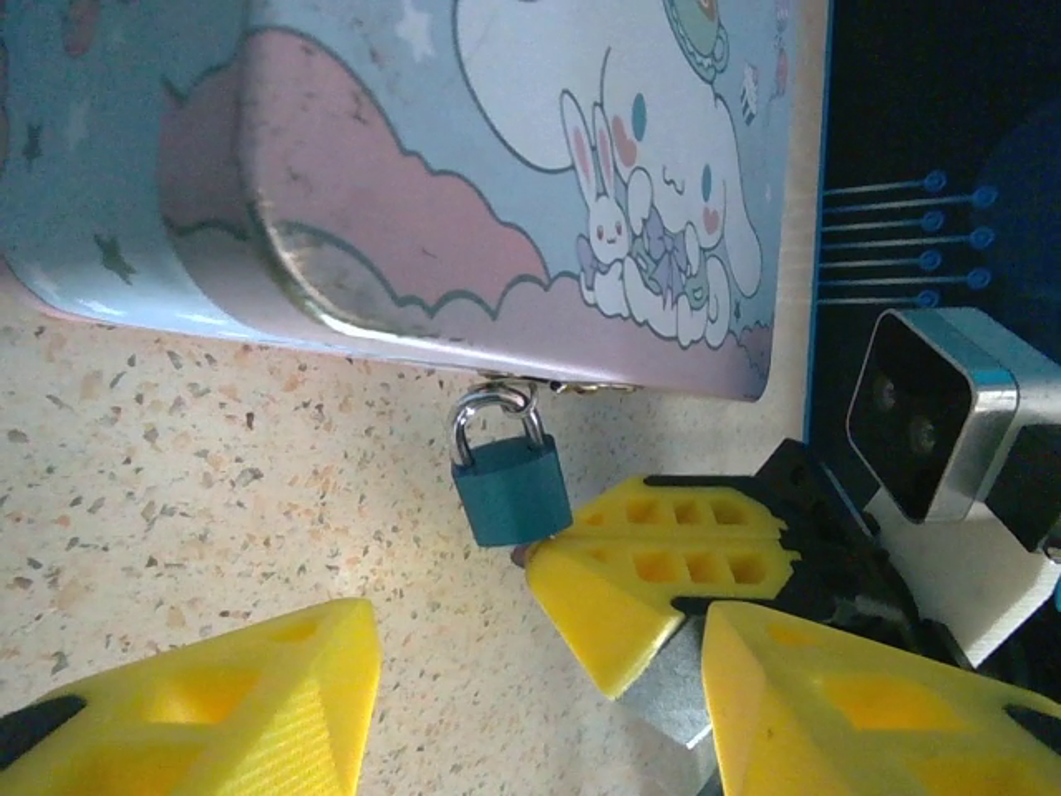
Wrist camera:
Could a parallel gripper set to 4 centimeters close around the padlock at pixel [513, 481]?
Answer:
yes
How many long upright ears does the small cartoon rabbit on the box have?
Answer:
The small rabbit has two long ears.
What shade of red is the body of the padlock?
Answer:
It's teal, not red.
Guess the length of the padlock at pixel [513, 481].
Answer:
Around 4 centimeters long.
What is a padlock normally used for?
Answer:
It is used to lock something shut so that others can't open it.
